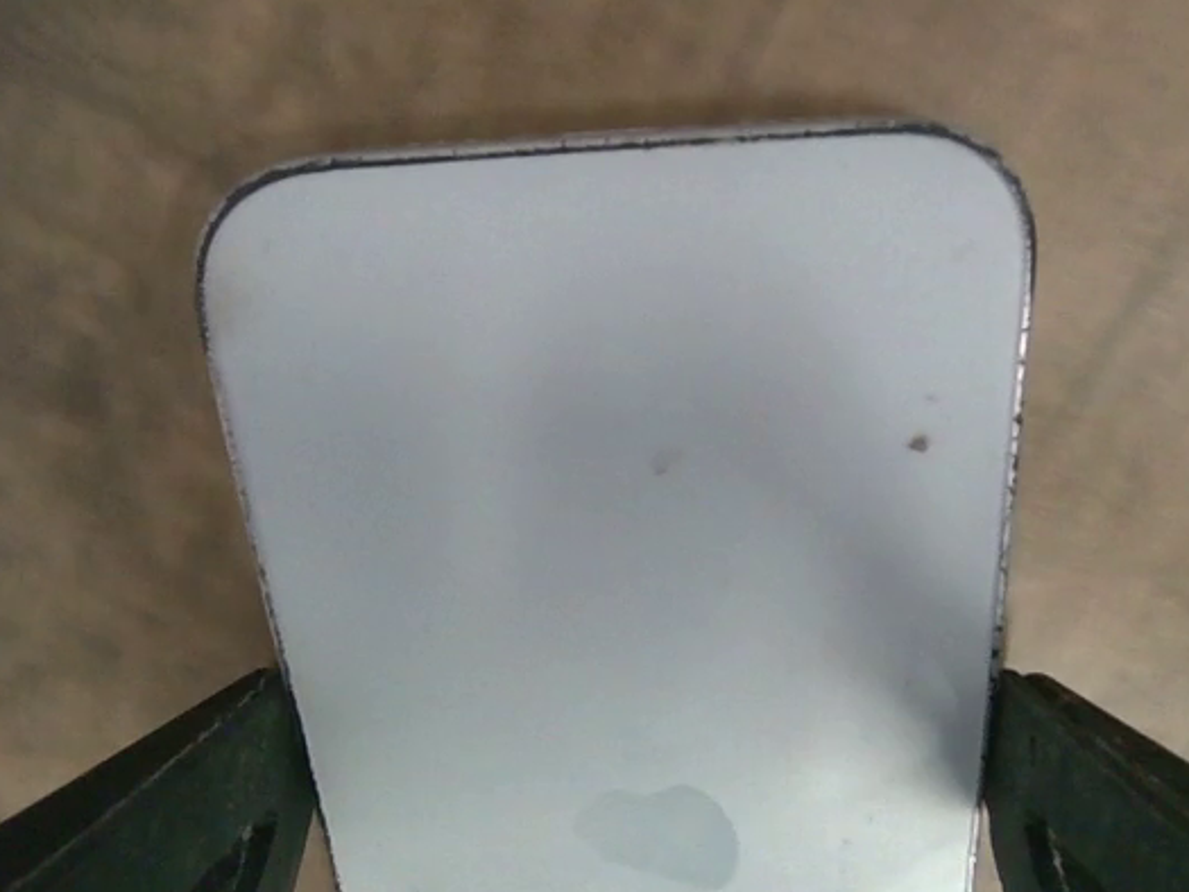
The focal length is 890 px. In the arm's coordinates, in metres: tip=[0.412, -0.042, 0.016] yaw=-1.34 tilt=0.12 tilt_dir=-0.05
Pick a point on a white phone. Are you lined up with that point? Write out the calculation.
White phone: pixel (623, 431)
Spot straight below the gripper: (651, 728)
Error right in the picture ≈ -0.002 m
Error up in the picture ≈ 0.035 m
Picture right, in the arm's axes = (cos(yaw), sin(yaw)) = (cos(-1.34), sin(-1.34)) = (0.229, -0.973)
Picture up, in the arm's axes = (-sin(yaw), cos(yaw)) = (0.973, 0.229)
Move = error right × picture right + error up × picture up = -0.002 × (0.229, -0.973) + 0.035 × (0.973, 0.229) = (0.034, 0.010) m
New position = tip + move = (0.412, -0.042) + (0.034, 0.010) = (0.446, -0.032) m
Distance to move = √(0.034² + 0.010²) = 0.035 m
Lined up (within 0.02 m)? 0.035 ≥ 0.02, so no
